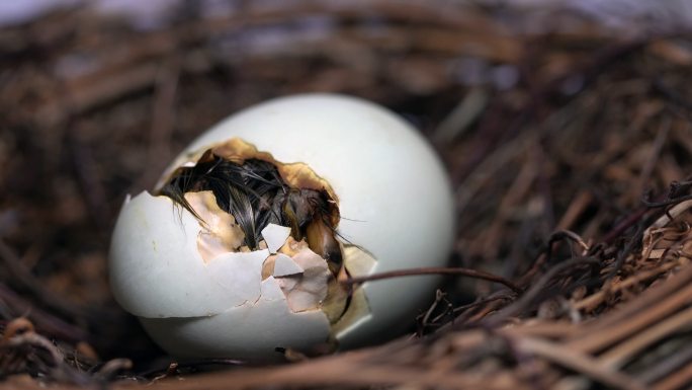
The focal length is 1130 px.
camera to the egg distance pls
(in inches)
7.3 inches.

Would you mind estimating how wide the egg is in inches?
About 1.6 inches.

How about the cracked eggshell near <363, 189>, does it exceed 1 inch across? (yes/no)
yes

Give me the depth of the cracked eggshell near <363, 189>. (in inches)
7.7 inches.

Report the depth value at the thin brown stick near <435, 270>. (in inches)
I'd estimate 7.3 inches.

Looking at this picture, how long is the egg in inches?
2.4 inches or so.

